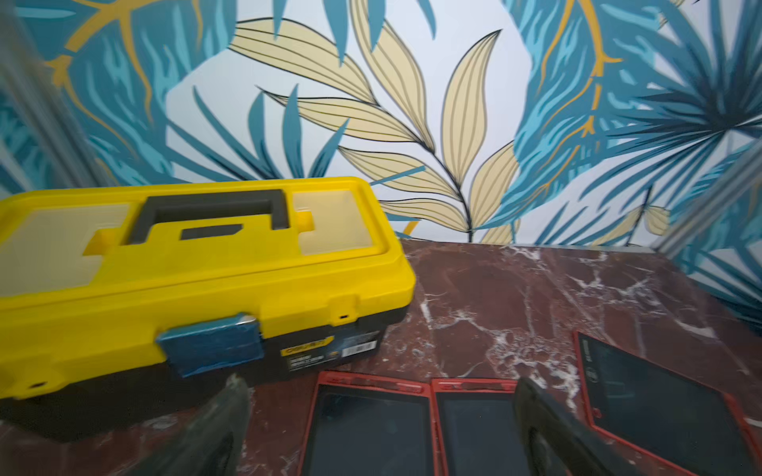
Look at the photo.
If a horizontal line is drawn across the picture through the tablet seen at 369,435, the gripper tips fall above it.
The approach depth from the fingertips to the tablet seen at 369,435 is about 4 in.
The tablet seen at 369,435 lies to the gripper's left.
